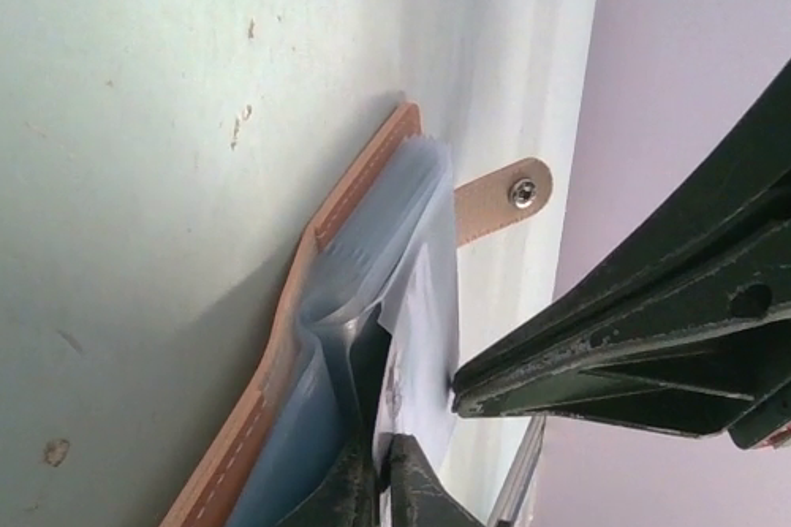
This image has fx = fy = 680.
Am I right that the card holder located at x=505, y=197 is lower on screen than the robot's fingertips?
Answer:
no
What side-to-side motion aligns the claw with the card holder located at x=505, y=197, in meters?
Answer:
right 0.040
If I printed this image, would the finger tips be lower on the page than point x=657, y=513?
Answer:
no
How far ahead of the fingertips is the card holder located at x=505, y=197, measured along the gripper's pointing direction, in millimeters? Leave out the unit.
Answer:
102
